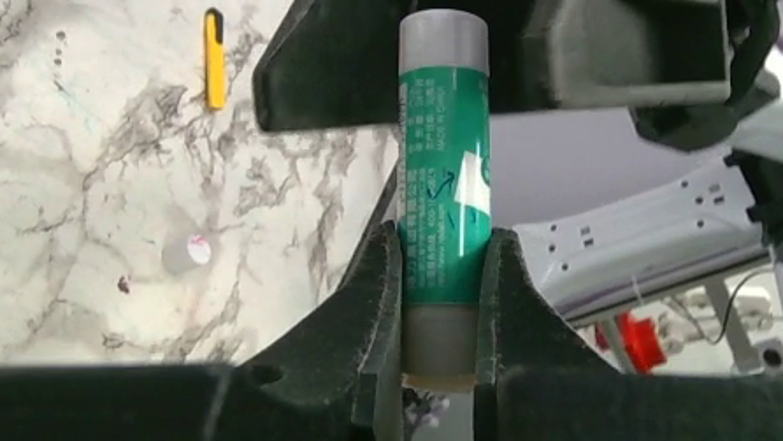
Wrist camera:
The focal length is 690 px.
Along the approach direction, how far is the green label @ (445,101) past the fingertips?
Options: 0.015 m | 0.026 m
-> 0.015 m
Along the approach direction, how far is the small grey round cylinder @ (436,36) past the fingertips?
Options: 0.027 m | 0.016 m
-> 0.027 m
